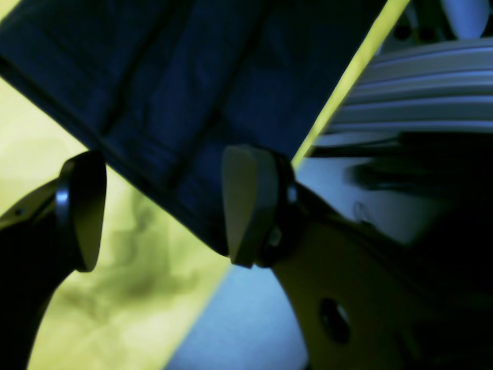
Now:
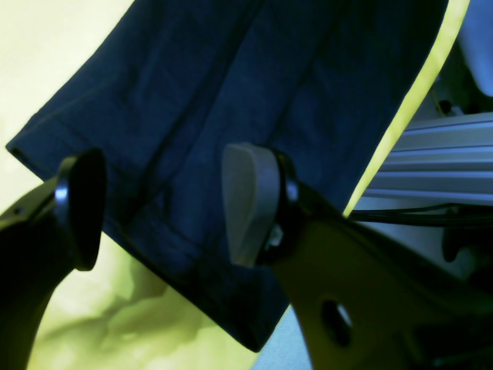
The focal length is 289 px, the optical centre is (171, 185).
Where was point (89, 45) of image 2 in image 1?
out of view
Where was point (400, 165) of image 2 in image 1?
[363, 96]
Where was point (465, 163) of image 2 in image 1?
[423, 91]
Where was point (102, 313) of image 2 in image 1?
hidden
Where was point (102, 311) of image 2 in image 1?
hidden
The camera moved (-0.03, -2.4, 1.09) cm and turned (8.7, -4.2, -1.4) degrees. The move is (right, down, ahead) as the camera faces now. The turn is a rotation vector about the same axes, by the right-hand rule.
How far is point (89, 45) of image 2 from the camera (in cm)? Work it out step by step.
Match in image 1: out of view, so can't triangulate
Depth ≈ 15.3 cm
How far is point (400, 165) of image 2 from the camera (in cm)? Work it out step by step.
Match in image 1: (363, 96)
Lens distortion: small
Without the rotation = (363, 96) rotated by (-8.7, 4.2, 1.4) degrees = (389, 144)
Shift in y = 144 - 165 = -21 px
Pixels from centre = 144 - 185 = -41 px
Depth = (focal length · move down - pixels from centre · move ahead) / shift = (289 · (-2.4) - (-41) · 1.09) / (-21) = (-693.6 - (-44.69)) / (-21) = -648.91 / (-21) = 30.9 cm
